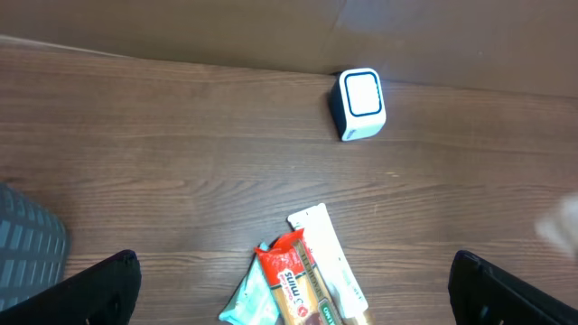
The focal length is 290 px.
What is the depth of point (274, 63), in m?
0.63
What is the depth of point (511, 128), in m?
0.73
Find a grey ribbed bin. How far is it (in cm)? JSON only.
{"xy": [32, 231], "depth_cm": 35.3}
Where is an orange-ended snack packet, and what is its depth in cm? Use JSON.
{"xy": [300, 292], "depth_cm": 45.1}
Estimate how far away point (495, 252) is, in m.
0.60
